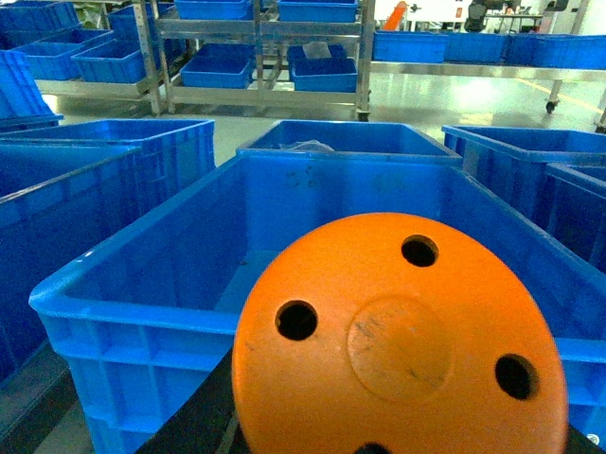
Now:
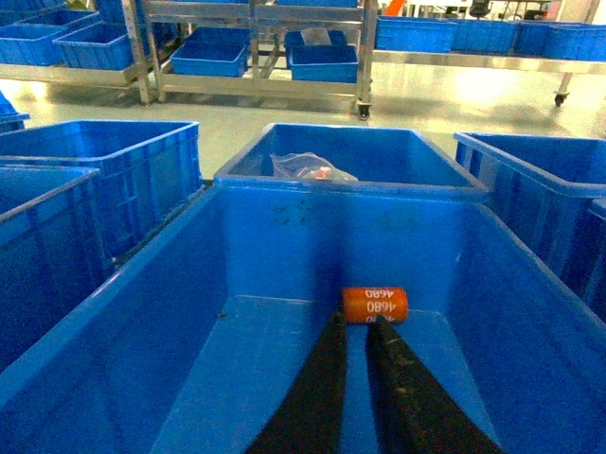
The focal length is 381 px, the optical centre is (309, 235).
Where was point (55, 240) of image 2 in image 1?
[111, 197]
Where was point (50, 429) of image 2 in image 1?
[148, 274]
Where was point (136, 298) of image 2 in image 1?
[191, 214]
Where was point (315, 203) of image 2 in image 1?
[320, 168]
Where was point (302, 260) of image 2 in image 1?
[310, 217]
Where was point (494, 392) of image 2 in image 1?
hidden
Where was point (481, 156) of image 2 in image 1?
[465, 142]
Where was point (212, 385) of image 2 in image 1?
[239, 306]
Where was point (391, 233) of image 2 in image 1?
[383, 192]
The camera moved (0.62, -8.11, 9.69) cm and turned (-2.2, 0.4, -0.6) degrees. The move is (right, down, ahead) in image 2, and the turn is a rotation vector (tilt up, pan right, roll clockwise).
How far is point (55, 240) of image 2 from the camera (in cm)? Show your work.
In image 1: (111, 197)
Lens distortion: small
With the camera's turn undone = (111, 197) rotated by (2.2, -0.4, 0.6) degrees = (107, 180)
Shift in y = 180 - 240 = -60 px
Pixels from centre = 180 - 235 = -55 px
Depth = (focal length · move down - pixels from centre · move ahead) / shift = (381 · (-8.11) - (-55) · 9.69) / (-60) = (-3089.91 - (-532.95)) / (-60) = -2556.96 / (-60) = 42.6 cm
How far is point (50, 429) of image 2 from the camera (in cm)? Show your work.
In image 1: (148, 274)
Lens distortion: small
With the camera's turn undone = (148, 274) rotated by (2.2, -0.4, 0.6) degrees = (145, 258)
Shift in y = 258 - 429 = -171 px
Pixels from centre = 258 - 235 = 23 px
Depth = (focal length · move down - pixels from centre · move ahead) / shift = (381 · (-8.11) - 23 · 9.69) / (-171) = (-3089.91 - 222.87) / (-171) = -3312.78 / (-171) = 19.4 cm
